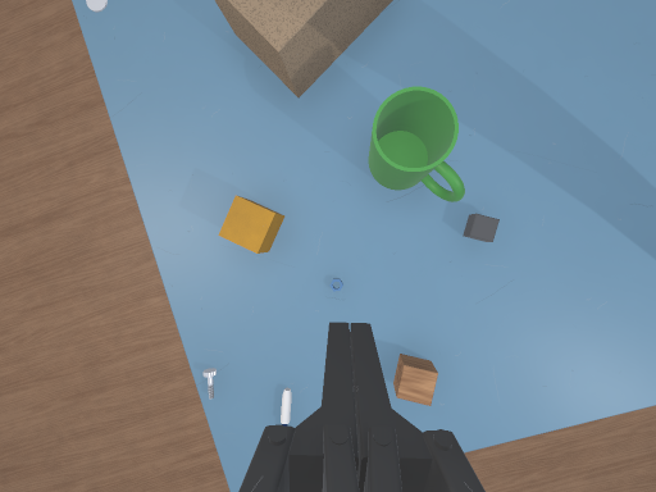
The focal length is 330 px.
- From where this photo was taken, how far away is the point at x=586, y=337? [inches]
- Estimated at 13.6 inches.
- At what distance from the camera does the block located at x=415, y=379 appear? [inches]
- It's about 13.0 inches away.
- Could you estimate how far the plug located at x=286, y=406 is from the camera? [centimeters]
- It's 36.7 centimeters away.
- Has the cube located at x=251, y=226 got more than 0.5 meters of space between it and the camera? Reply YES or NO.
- NO.
